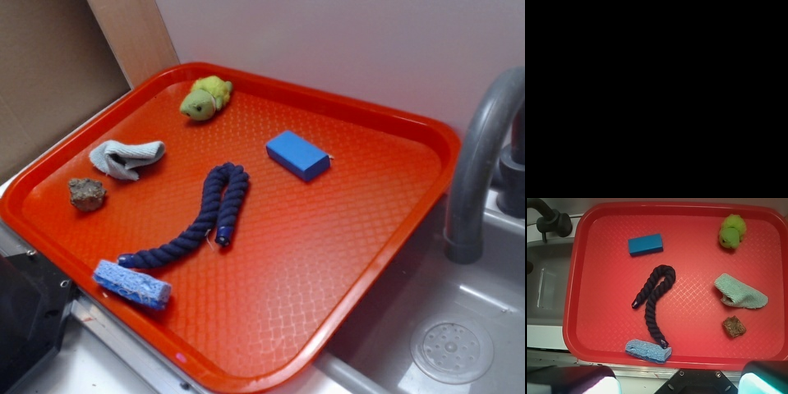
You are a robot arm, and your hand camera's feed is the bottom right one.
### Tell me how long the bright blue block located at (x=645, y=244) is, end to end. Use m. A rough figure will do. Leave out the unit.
0.06

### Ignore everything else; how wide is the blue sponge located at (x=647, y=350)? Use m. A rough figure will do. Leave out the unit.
0.03

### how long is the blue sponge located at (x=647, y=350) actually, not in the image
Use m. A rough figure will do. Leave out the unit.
0.07

